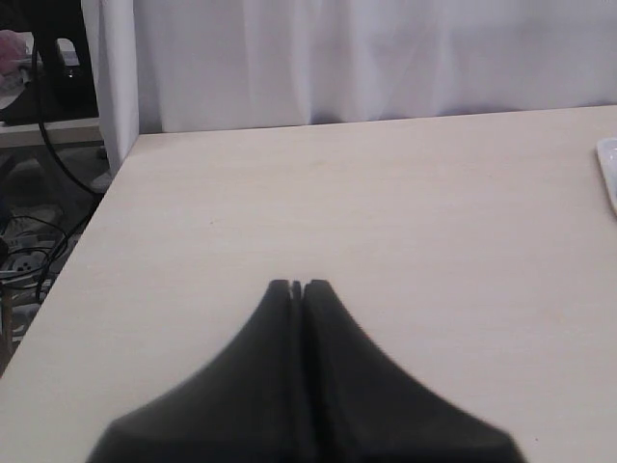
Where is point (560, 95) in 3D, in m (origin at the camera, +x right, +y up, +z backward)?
(0.368, 0.165, -0.695)

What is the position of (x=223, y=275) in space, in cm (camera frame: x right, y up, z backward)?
(-7.3, -5.7, -41.5)

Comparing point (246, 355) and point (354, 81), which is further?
point (354, 81)

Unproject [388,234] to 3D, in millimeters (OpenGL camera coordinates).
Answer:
(78, -24, -454)

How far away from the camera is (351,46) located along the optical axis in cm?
62.4

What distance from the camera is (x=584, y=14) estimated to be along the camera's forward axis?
0.636 meters

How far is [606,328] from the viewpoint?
0.347 m

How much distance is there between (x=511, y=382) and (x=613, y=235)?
21.1 centimetres

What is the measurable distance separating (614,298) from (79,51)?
74.3cm

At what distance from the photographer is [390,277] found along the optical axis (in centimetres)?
40.3

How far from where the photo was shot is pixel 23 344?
0.359 meters

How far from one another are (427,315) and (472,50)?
0.436m

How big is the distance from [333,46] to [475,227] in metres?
0.318

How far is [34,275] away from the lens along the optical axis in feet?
4.935

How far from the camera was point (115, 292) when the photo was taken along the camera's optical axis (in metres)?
0.402

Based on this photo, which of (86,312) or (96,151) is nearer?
(86,312)

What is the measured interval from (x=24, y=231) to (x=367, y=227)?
1676 mm

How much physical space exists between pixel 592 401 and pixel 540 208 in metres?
0.223

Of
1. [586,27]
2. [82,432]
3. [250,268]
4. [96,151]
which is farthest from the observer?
[96,151]

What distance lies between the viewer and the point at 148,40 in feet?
2.008

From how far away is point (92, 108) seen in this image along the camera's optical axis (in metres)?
0.764

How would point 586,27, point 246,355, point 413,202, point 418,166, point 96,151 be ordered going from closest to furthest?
point 246,355 < point 413,202 < point 418,166 < point 586,27 < point 96,151
